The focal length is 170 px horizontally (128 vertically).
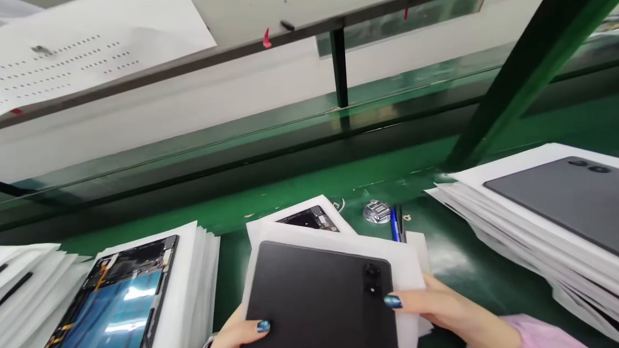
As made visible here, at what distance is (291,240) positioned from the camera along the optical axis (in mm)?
225

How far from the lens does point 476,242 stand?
0.346 m

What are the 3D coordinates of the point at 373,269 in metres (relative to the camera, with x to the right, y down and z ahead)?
(0.065, 0.133, 0.194)

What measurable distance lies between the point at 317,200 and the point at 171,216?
18.97 inches

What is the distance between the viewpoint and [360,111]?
96.2 centimetres

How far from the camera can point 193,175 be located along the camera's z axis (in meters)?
0.636

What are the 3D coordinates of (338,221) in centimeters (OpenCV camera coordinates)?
(5.6, 12.6, 35.9)

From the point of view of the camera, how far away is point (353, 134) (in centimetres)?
69.1

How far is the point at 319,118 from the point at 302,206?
65.9 cm

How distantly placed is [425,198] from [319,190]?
0.242m

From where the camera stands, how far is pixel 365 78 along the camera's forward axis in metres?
1.366

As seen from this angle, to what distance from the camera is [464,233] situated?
0.368m

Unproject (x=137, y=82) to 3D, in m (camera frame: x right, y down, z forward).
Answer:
(-0.492, -0.347, 0.419)

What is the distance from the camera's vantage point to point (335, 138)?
2.306 ft

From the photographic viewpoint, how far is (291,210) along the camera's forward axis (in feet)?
1.285
